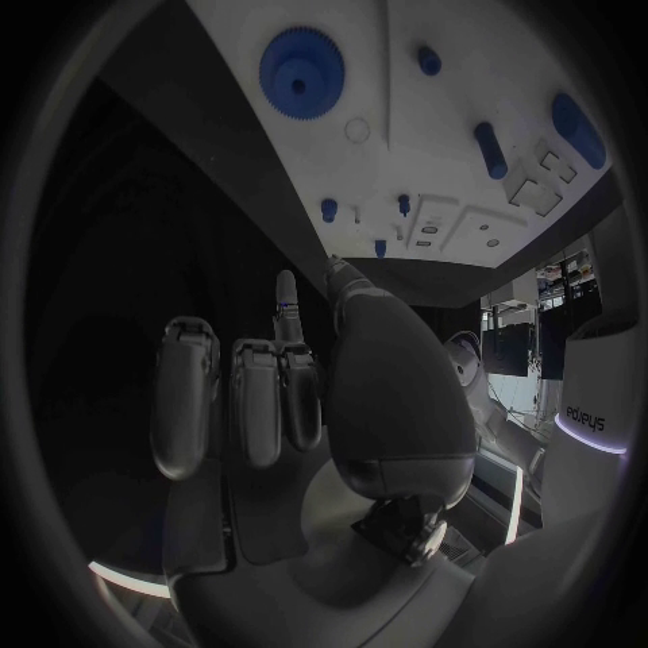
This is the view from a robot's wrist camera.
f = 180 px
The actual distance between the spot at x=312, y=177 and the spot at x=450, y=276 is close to 39 cm.
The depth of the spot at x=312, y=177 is 19 cm.
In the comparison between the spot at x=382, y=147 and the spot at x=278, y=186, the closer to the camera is the spot at x=382, y=147.
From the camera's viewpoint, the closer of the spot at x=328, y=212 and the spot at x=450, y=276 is the spot at x=328, y=212.
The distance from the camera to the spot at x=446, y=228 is 22 cm.
